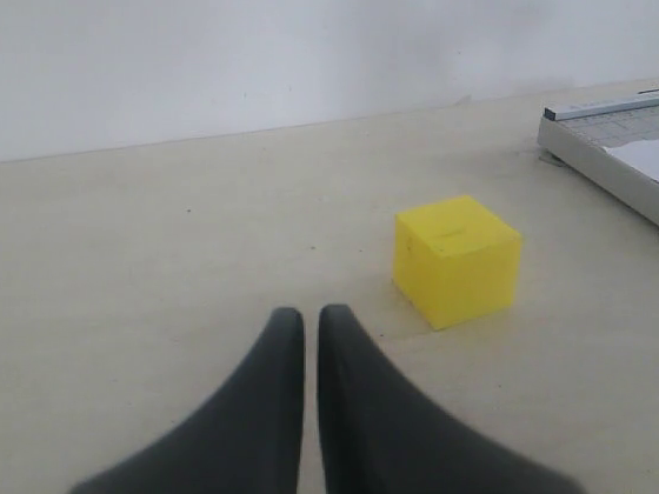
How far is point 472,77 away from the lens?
0.704m

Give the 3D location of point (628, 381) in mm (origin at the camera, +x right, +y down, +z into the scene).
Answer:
(179, 80, 357)

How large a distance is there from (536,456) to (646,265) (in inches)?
8.35

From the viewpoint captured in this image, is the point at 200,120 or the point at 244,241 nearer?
the point at 244,241

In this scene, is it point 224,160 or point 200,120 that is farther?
point 200,120

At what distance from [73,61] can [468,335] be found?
47.7cm

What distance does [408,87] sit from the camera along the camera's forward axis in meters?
0.690

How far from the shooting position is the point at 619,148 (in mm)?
529

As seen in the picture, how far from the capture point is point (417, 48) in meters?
0.663

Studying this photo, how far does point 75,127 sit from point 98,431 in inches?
15.86

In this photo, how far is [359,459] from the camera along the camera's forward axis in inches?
2.57

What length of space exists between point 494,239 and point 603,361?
0.099 metres

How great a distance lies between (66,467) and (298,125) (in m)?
0.465

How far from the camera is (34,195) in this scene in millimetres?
533

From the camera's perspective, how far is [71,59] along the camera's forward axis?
0.572 metres

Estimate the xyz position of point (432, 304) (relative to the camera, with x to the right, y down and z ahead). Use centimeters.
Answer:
(6.9, 3.8, 38.7)

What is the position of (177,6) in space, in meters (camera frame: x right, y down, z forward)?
(-0.157, -0.247, 0.568)

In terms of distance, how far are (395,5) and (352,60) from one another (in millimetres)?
75

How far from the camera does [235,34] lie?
1.966 feet

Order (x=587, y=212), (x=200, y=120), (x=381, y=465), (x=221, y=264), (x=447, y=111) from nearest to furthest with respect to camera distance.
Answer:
(x=381, y=465), (x=221, y=264), (x=587, y=212), (x=200, y=120), (x=447, y=111)

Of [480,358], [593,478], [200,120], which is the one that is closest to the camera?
[593,478]

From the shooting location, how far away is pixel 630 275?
44.0 centimetres
